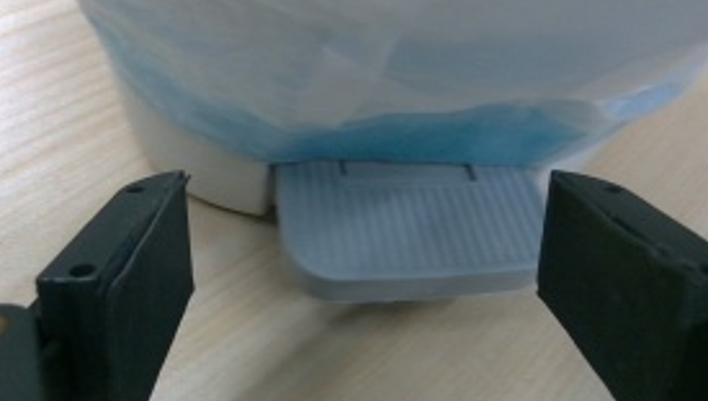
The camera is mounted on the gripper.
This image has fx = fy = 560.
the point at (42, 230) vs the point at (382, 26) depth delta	66 mm.
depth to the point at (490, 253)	137 mm.
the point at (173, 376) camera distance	138 mm.
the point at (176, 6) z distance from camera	96 mm.
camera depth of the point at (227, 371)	141 mm.
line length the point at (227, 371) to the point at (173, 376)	13 mm.
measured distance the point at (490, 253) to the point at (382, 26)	69 mm.
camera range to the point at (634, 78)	105 mm.
